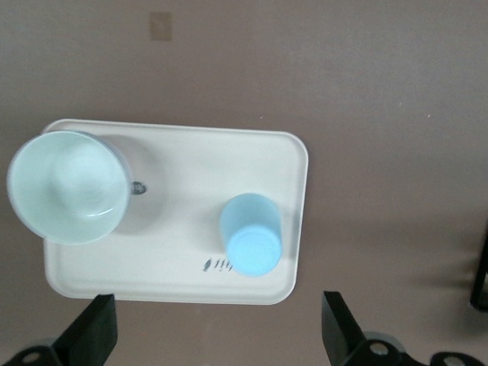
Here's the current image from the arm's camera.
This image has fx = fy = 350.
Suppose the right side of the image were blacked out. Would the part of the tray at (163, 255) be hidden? no
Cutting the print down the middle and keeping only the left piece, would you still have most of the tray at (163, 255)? yes
